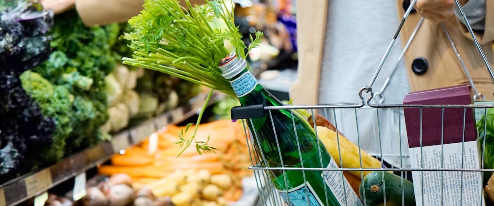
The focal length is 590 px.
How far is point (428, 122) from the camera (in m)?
0.892
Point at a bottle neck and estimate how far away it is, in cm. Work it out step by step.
Location: (251, 90)
Endpoints: (231, 77), (281, 105)
Apparent size = √((281 - 231)² + (105 - 77)²) = 57 px
Real size ≈ 8.4 cm
Depth = focal length · real size / apparent size = 590 · 8.4 / 57 = 86.9 cm
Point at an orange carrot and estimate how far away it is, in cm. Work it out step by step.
Location: (131, 160)
Endpoints: (110, 159), (153, 160)
Apparent size = √((153 - 110)² + (160 - 159)²) = 43 px
Real size ≈ 13.9 cm
Depth = focal length · real size / apparent size = 590 · 13.9 / 43 = 190.7 cm
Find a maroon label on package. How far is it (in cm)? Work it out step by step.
Location: (438, 119)
Endpoints: (405, 123), (473, 111)
Apparent size = √((473 - 405)² + (123 - 111)²) = 69 px
Real size ≈ 10.3 cm
Depth = focal length · real size / apparent size = 590 · 10.3 / 69 = 88.1 cm
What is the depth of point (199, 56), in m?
0.879
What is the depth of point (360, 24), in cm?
137.8
